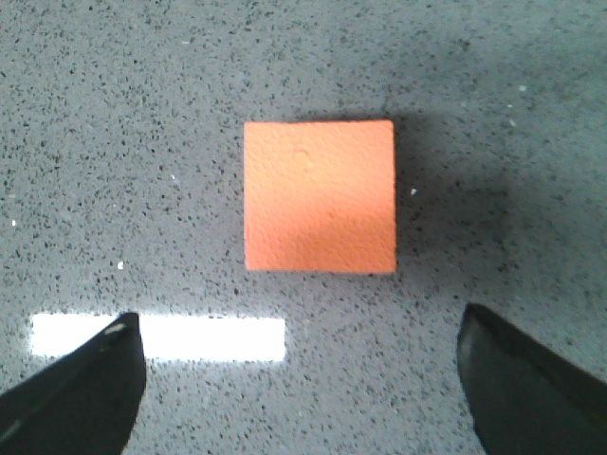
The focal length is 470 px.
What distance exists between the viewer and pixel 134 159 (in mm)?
252

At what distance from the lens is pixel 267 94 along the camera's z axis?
0.250 metres

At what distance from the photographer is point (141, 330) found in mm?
108

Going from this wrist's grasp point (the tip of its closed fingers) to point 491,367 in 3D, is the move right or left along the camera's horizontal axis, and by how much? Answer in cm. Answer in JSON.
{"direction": "right", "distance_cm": 3.7}

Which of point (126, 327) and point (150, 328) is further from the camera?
point (150, 328)

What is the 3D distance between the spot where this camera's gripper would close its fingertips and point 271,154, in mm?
93

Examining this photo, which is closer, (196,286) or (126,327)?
(126,327)

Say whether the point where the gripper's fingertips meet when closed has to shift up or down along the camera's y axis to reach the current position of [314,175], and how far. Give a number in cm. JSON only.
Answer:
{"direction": "up", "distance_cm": 4.8}

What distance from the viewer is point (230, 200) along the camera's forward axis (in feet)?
0.819

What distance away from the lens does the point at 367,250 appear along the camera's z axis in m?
0.185

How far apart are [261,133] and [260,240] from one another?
4.3cm

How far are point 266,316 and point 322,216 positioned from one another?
0.276 ft

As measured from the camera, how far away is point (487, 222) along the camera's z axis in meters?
0.243

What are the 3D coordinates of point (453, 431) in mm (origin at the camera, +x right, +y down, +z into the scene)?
(78, 110, 240)

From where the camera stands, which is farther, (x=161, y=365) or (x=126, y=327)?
(x=161, y=365)

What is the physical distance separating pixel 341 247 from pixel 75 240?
0.500ft

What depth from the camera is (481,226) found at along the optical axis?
9.55 inches

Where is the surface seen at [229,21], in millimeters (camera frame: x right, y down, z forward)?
(-38, -105, 252)

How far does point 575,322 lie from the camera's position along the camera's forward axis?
23.9cm

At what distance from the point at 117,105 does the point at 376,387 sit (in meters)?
0.203

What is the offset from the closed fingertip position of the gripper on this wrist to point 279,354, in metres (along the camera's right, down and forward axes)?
(-0.014, 0.041, 0.129)

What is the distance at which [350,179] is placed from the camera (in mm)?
187

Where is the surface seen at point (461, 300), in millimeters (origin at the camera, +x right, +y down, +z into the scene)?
(83, 43, 242)

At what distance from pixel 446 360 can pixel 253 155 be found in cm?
14.6

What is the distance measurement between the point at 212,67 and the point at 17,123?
110 mm
